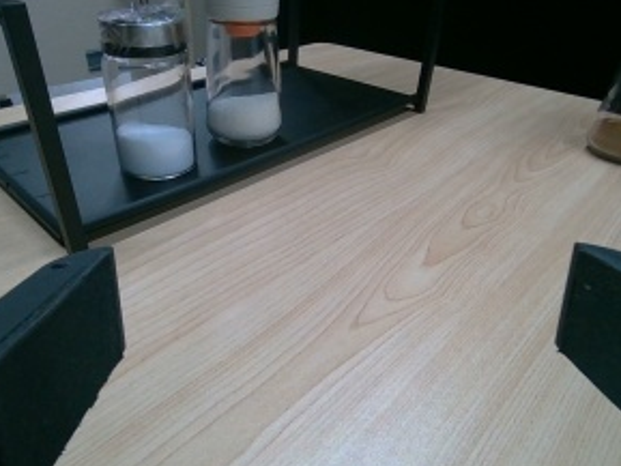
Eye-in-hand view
> How far is pixel 372,209 from me, looking through this camera? Report lengths in cm. Just the number.
34.2
> How far is pixel 475,286 from me, looking through this camera? Report lengths in cm. Just the number.
27.2
> How far is pixel 155,86 from me, looking through this camera? Report lengths in cm. Just the number.
30.4
